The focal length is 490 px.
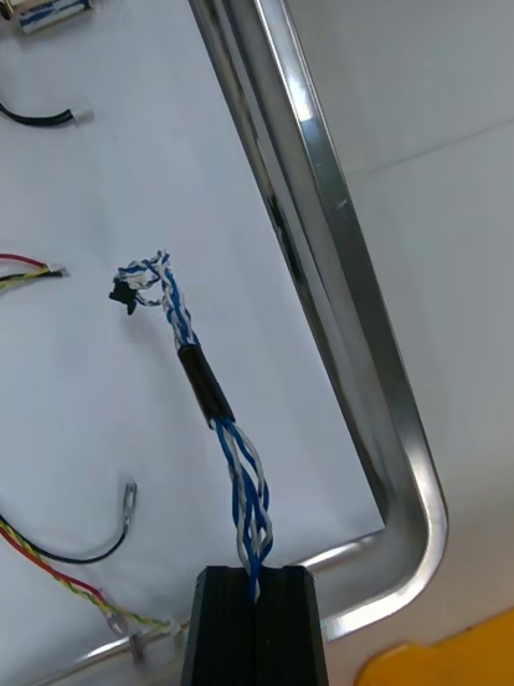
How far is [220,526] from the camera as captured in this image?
225mm

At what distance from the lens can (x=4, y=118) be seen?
19.2 cm

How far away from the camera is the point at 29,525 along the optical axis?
212 millimetres

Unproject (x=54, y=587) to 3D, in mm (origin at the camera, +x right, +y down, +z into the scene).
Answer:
(-91, 109, 217)

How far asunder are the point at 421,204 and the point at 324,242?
5.8 cm

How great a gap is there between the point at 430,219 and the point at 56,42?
17.4 cm

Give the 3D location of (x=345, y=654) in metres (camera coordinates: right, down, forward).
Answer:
(0.045, 0.157, 0.245)

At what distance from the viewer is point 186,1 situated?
0.20m

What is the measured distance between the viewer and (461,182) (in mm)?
226

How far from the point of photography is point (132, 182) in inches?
7.95

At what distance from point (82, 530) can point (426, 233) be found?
206mm

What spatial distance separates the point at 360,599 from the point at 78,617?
12.7 cm

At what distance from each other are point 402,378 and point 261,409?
6.4 cm

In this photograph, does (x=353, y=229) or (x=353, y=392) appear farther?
(x=353, y=392)

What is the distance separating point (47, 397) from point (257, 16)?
6.71 inches

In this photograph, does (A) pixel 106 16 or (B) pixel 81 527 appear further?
(B) pixel 81 527

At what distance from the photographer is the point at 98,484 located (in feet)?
0.70

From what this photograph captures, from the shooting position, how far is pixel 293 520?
23.0cm

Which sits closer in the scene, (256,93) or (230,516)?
(256,93)

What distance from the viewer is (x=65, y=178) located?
7.79 inches

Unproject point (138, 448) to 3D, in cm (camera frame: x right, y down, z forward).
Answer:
(-5.2, 4.6, 21.6)
